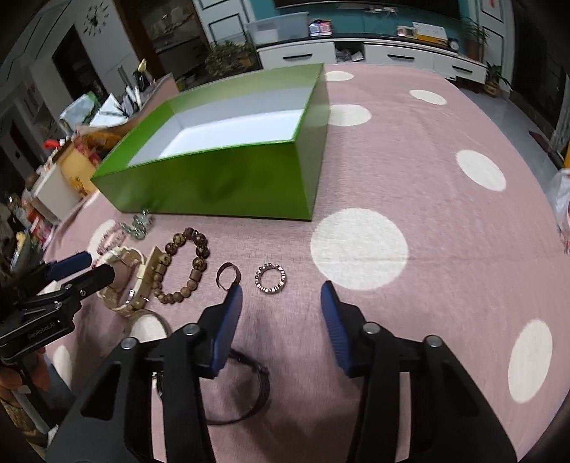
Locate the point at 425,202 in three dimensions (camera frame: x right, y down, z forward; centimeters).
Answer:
(12.3, -2.4, 15.7)

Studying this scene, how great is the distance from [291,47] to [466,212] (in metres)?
1.77

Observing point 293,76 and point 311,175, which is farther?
point 293,76

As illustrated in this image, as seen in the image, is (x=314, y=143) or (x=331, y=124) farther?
(x=331, y=124)

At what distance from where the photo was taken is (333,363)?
0.363 ft

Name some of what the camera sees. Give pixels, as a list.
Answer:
- dark ring (228,274)
- sparkly ring (270,277)

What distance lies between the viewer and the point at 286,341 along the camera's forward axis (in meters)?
0.13

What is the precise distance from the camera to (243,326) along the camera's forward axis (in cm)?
13.7

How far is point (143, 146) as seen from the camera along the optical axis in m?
0.28

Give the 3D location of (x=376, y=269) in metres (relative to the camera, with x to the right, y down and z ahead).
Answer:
(0.064, 0.026, 0.138)

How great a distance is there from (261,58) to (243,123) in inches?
63.33

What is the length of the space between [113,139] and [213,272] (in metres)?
0.50

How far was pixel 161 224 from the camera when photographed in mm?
215

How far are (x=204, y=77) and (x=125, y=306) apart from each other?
3.63 m

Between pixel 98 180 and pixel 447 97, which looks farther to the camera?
pixel 447 97

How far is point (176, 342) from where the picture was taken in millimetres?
68

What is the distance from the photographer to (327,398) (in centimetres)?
9.9

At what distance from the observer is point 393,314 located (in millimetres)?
118
